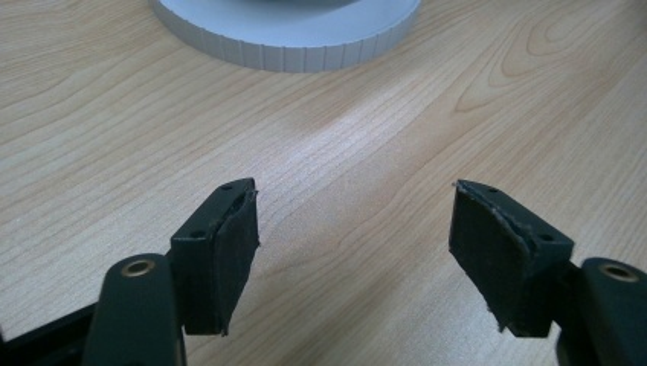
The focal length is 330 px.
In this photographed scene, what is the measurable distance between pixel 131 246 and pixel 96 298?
19 mm

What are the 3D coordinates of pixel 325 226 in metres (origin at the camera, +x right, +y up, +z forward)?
(0.001, -0.017, 0.129)

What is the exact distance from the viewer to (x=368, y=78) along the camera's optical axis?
0.562 feet

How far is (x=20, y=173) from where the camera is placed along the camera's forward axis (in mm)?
123

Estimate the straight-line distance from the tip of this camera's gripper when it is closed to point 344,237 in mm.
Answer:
20

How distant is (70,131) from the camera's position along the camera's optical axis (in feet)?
0.44

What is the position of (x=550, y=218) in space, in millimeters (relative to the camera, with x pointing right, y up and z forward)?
(101, -16, 147)

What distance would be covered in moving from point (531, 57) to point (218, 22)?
0.593ft

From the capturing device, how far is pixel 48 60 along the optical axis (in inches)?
5.86

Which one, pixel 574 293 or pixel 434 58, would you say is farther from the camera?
pixel 434 58

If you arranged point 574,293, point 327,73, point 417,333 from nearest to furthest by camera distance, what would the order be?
point 574,293, point 417,333, point 327,73

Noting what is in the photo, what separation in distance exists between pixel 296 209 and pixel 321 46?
8.2 cm

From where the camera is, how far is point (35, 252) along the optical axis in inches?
4.36

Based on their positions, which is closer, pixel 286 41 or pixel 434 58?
pixel 286 41

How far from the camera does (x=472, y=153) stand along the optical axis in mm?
157

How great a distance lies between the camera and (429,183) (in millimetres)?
146

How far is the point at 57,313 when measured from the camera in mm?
103

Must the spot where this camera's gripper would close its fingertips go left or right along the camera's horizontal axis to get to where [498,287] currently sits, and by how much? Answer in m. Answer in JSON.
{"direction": "right", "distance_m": 0.030}

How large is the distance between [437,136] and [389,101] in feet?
0.10

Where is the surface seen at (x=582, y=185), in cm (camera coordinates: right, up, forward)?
(12.4, -0.1, 15.8)

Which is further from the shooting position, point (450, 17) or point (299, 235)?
point (450, 17)

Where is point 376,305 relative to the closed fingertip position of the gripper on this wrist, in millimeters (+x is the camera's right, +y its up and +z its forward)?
(9, -36, 5)

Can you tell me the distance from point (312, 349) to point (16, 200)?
0.12 metres

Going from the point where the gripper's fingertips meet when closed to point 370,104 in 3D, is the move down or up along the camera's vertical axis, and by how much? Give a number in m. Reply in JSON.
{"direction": "up", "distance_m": 0.046}

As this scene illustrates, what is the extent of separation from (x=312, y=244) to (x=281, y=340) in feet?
0.11

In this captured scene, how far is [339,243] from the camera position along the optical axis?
127 millimetres

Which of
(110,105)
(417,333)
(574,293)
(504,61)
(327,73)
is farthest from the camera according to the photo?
(504,61)
